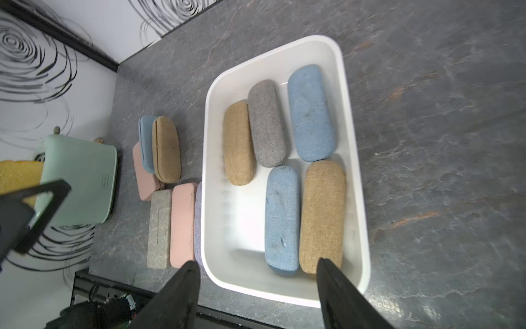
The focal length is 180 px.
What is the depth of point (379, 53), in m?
0.302
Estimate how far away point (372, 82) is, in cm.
30.0
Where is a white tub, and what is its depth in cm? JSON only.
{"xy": [233, 215], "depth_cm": 36.7}
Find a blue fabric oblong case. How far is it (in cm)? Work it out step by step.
Location: (146, 120)
Edge pixels: (146, 170), (147, 115)
Size in pixels = √((147 − 146)² + (170 − 115)²) = 55 px
True size ≈ 14.7 cm
Depth = focal length × true size ÷ size in pixels = 180 × 14.7 ÷ 55 = 48.1 cm
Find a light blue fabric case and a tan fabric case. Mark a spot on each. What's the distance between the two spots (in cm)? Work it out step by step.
Light blue fabric case: pixel (315, 136), depth ≈ 29.1 cm
Tan fabric case: pixel (324, 192), depth ≈ 27.2 cm
Gap in the image plane ≈ 8.0 cm
Depth gap = 29.1 − 27.2 = 1.9 cm
Distance = √(gap in the image plane² + depth gap²) = √(8.0² + 1.9²) = 8.2 cm
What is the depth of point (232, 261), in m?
0.333
